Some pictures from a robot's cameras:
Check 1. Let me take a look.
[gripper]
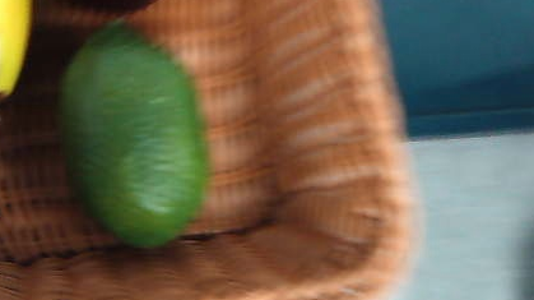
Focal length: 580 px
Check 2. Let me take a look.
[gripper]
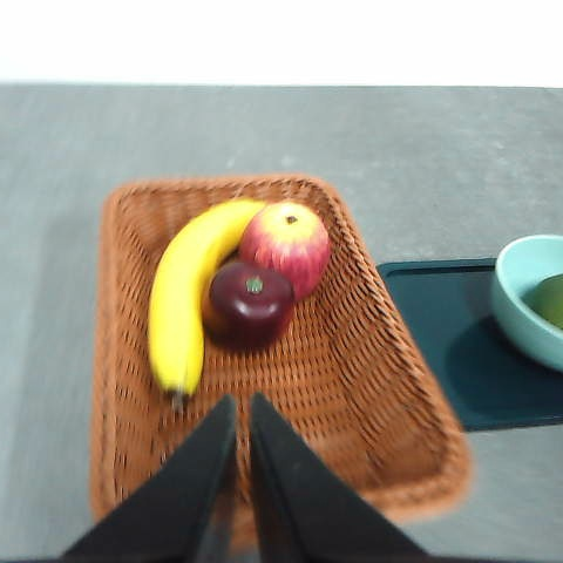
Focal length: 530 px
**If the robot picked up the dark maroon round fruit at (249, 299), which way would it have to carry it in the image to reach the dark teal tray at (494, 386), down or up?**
down

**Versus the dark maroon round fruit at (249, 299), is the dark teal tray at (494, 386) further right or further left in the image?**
right

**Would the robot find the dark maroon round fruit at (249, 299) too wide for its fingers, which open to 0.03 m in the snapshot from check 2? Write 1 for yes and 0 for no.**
1

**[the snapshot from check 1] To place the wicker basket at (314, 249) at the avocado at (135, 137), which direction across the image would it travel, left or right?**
left

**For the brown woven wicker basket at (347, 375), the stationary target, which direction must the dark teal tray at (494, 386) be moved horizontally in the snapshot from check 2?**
left

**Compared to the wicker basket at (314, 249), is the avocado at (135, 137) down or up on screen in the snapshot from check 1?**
up

